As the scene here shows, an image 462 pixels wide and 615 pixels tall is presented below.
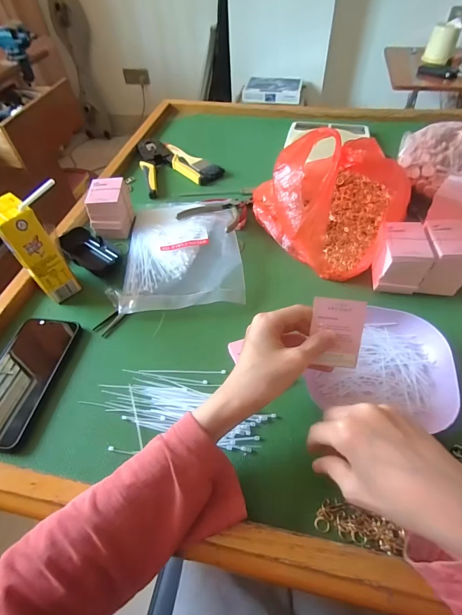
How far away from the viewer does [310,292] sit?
0.453 meters

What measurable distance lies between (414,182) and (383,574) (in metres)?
0.510

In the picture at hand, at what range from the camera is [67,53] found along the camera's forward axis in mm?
1843

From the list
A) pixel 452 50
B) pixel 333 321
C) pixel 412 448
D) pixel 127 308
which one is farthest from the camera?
pixel 452 50

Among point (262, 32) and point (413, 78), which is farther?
point (262, 32)

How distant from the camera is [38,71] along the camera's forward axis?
1.790 m

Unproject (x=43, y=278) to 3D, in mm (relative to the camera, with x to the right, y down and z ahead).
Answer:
(-232, -36, 413)

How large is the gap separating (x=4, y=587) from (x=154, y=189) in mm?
545

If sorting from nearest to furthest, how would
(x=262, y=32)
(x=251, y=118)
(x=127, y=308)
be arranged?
(x=127, y=308) < (x=251, y=118) < (x=262, y=32)

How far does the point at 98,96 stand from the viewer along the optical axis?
6.628 feet

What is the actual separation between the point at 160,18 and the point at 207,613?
90.20 inches

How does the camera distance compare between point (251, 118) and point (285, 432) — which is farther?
point (251, 118)

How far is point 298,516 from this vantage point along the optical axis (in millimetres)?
285

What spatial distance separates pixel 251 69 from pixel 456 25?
867 millimetres

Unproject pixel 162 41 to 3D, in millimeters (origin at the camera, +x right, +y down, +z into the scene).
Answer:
(-367, -1414, 1801)

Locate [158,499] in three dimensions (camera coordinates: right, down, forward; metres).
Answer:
(-0.054, 0.142, 0.246)

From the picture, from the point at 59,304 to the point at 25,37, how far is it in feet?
3.791

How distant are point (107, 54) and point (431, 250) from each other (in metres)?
2.204

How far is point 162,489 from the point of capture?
247 mm

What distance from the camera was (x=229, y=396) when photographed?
267mm

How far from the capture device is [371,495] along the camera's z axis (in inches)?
8.68

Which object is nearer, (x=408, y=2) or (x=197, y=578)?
(x=197, y=578)

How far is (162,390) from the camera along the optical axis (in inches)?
14.32
